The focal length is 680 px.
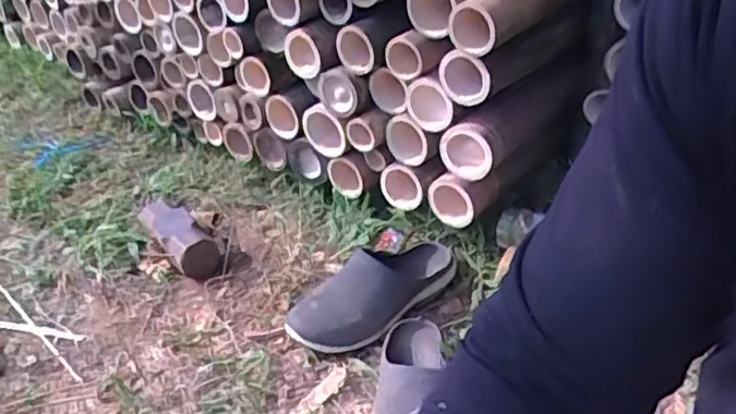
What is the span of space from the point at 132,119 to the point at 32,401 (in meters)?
0.836

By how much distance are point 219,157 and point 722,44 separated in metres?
1.295

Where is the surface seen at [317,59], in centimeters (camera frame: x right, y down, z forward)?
(-8.1, -23.7, 109.7)

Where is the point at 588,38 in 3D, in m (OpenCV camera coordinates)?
(0.363, -0.278, 1.124)

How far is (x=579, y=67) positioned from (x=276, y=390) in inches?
28.22

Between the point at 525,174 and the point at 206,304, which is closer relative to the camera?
the point at 206,304

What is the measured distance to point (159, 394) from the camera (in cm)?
87.3

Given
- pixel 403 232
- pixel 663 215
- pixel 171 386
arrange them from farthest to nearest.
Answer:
pixel 403 232 > pixel 171 386 > pixel 663 215

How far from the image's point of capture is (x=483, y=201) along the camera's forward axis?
1.058 meters

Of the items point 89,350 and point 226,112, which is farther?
point 226,112

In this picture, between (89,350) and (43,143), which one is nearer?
(89,350)

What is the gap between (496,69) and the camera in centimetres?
92.3

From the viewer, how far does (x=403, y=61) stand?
1.006 meters

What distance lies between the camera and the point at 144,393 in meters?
0.876

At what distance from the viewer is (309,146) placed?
1211 mm

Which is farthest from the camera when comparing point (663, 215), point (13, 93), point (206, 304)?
point (13, 93)

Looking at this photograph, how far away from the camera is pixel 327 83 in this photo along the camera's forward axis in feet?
3.575

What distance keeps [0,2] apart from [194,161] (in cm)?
121.7

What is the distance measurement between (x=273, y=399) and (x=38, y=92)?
136.6 cm

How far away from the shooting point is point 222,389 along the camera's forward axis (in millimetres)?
871

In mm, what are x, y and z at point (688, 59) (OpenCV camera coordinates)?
(110, -51, 234)

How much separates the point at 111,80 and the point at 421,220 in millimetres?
884

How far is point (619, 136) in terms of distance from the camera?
10.66 inches
